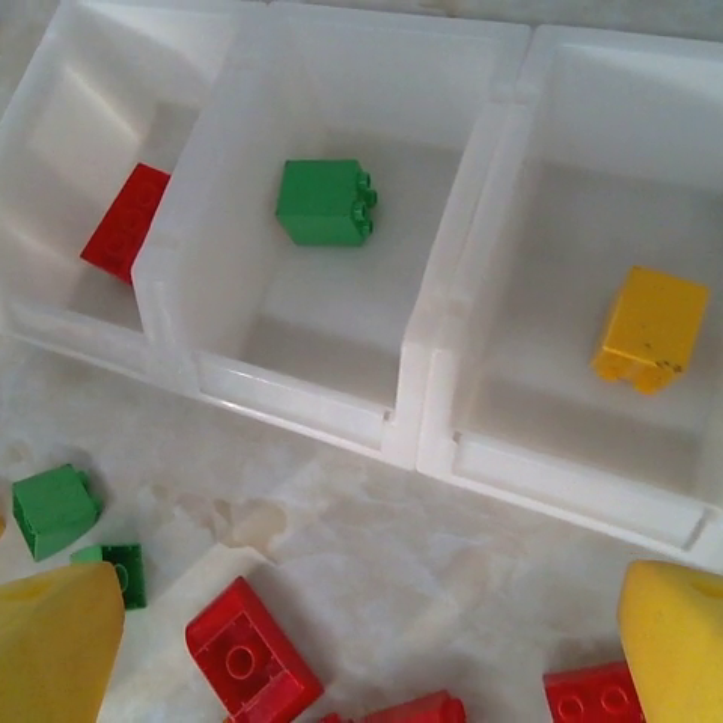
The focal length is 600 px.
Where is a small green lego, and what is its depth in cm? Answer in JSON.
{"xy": [326, 202], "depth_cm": 28.6}
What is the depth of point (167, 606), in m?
0.288
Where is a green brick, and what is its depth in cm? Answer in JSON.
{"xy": [124, 558], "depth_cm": 28.6}
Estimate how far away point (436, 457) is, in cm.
23.6
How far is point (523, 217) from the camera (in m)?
0.272
